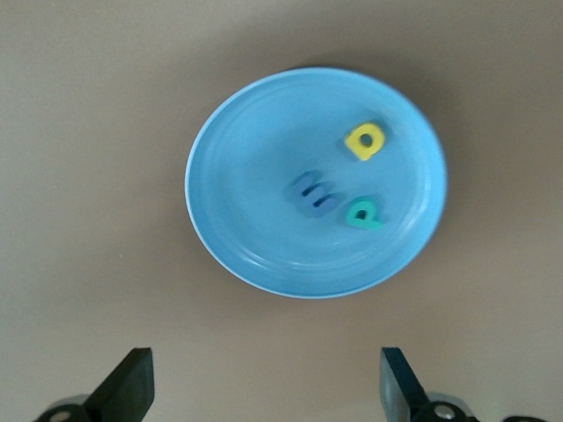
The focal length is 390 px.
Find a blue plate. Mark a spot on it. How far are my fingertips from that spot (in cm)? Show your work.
Where the fingertips would meet: at (268, 356), depth ≈ 16.4 cm
Blue plate: at (277, 135), depth ≈ 28.8 cm
Forward = object depth - fingertip depth = 28.8 - 16.4 = 12.4 cm
Right of the fingertips ≈ -0.1 cm
Down from the fingertips ≈ -11.8 cm
Straight-line distance = √(forward² + right² + down²) = √(12.4² + (-0.1)² + (-11.8)²) = 17.1 cm
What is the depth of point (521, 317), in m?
0.383
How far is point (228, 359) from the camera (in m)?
0.420
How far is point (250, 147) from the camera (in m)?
0.292
